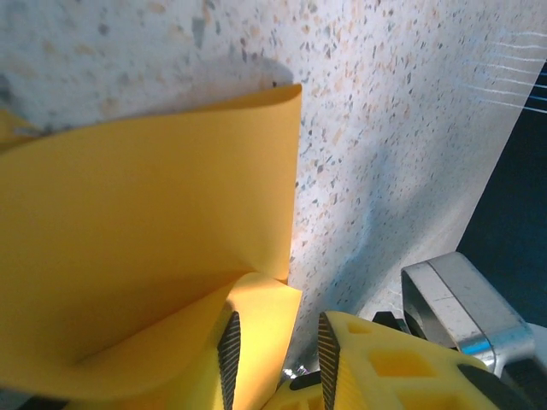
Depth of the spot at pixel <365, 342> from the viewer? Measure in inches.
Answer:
2.8 in
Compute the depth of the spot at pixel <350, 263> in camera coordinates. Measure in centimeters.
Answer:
16.7 cm
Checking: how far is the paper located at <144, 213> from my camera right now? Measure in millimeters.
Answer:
61 mm
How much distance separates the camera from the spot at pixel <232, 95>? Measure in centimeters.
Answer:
6.7 cm
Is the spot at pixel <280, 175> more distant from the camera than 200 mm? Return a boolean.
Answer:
false
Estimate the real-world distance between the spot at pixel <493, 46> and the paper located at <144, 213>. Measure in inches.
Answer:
9.6 in
